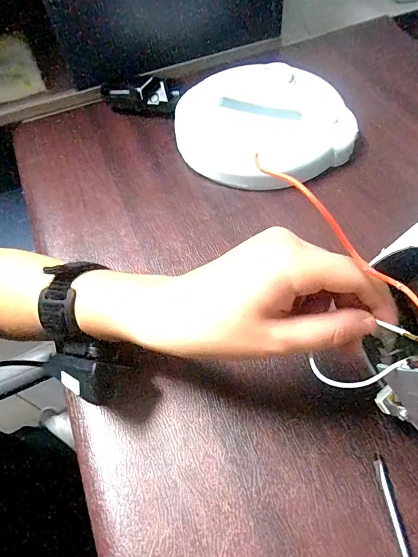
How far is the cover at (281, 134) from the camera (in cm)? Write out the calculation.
Edges: (174, 128), (359, 129)
Physical size: about 22.2 cm
Size in pixels = sqrt((359 - 174)^2 + (129 - 128)^2) = 185 px
Focal length: about 390 px
Distance = focal length * physical size / size in pixels = 390 * 22.2 / 185 = 46.8 cm
